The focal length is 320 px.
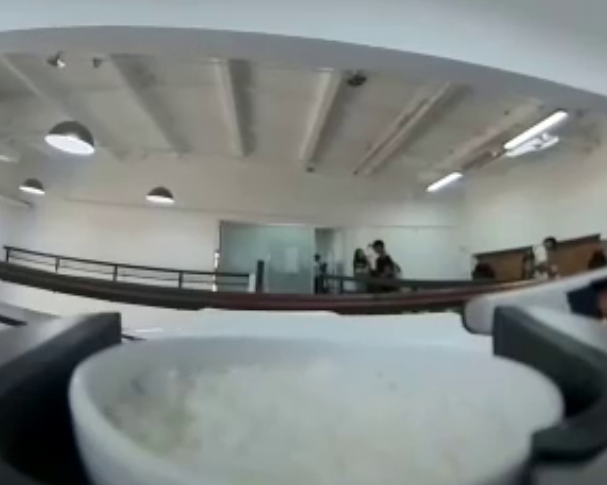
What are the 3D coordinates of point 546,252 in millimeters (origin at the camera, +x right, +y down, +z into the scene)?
(3628, 317, 4268)

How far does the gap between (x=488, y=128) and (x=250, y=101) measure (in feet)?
13.01

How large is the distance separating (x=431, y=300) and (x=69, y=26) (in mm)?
2123

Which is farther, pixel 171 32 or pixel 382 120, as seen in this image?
pixel 382 120

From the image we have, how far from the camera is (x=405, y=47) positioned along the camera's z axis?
50.95 inches

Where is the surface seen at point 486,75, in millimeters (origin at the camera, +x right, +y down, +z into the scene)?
(1002, -851, 1422)

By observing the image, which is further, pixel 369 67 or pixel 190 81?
pixel 190 81

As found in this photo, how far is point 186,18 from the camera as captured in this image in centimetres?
117.5

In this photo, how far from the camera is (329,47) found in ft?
4.26

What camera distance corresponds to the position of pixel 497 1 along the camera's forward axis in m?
1.43

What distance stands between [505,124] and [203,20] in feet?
15.71

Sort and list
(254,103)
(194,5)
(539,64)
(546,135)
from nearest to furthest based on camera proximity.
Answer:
(194,5) → (539,64) → (546,135) → (254,103)

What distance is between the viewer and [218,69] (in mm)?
3653

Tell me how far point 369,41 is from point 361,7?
228mm

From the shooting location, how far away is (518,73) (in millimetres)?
1381

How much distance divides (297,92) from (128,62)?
2437 mm

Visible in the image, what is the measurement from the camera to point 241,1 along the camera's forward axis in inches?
47.80

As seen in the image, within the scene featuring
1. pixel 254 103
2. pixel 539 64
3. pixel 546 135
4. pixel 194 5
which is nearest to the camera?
pixel 194 5

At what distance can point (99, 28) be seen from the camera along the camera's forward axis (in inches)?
44.68

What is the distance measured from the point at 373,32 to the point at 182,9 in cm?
93.4

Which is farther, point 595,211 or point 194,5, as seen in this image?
point 595,211

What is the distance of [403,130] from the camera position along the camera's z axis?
4725 millimetres

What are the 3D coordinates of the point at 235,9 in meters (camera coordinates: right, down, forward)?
(-0.327, -1.061, 1.206)
